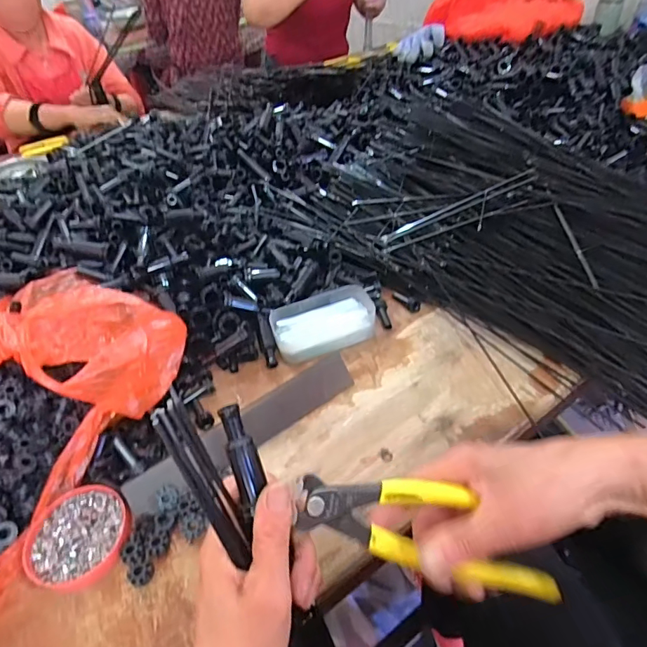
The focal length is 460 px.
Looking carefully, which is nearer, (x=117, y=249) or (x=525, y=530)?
(x=525, y=530)

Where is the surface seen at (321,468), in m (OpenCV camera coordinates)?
(-0.002, 0.135, 0.428)

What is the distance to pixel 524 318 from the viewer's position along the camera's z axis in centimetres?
51.7

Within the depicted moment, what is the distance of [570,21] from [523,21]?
0.591 feet

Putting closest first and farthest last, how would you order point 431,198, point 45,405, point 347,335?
point 45,405
point 347,335
point 431,198

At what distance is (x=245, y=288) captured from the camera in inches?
21.67

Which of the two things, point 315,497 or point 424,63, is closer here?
point 315,497

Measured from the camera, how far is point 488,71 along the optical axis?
0.929m

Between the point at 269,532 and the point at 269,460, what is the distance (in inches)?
7.47

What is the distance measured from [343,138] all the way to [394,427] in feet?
1.733

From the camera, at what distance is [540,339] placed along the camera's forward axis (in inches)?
19.65

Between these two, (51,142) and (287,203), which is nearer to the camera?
(287,203)

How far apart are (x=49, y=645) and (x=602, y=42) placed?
1557 mm

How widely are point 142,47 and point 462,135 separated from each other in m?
2.155

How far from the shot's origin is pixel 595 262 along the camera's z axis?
0.496 metres

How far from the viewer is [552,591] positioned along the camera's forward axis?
26.8 centimetres

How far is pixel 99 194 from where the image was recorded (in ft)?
1.946

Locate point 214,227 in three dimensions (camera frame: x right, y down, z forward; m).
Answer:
(-0.149, -0.131, 0.626)

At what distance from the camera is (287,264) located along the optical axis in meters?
0.575

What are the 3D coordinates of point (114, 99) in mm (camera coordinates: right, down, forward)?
(-625, -669, 1369)

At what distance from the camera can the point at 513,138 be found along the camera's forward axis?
68.5cm

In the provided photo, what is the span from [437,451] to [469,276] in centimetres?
23.6

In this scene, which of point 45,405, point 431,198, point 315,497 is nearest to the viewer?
point 315,497
